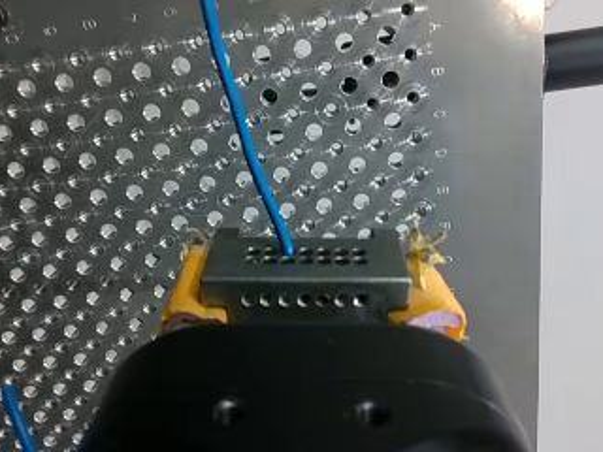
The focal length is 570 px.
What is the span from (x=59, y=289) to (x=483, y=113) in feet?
0.835

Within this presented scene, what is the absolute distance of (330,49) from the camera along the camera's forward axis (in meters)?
0.276

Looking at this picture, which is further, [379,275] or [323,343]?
[379,275]

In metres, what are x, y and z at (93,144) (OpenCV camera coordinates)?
(-0.109, -0.043, 0.300)

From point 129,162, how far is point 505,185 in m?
0.199

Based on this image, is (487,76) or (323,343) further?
(487,76)

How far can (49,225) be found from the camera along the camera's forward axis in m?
0.319

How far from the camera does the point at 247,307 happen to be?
0.408 ft

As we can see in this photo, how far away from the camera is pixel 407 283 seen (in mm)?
122

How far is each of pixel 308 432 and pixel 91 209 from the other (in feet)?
0.888

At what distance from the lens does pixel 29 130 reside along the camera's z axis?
11.77 inches

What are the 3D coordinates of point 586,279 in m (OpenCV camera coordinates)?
(0.174, 0.033, 0.344)

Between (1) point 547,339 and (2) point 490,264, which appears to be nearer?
(2) point 490,264

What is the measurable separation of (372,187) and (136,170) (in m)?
0.126

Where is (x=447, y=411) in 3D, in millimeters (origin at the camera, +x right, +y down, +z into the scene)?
(19, 25, 75)

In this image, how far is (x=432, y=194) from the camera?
30.1 centimetres

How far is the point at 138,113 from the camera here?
0.293 meters

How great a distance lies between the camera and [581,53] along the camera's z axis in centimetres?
29.8

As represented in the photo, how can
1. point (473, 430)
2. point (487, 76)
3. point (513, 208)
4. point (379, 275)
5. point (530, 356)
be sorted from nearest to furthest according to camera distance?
point (473, 430) → point (379, 275) → point (487, 76) → point (513, 208) → point (530, 356)

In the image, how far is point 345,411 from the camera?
2.95 inches

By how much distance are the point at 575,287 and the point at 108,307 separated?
282 millimetres

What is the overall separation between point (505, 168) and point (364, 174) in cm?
7.3

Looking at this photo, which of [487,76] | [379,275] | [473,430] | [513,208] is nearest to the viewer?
[473,430]
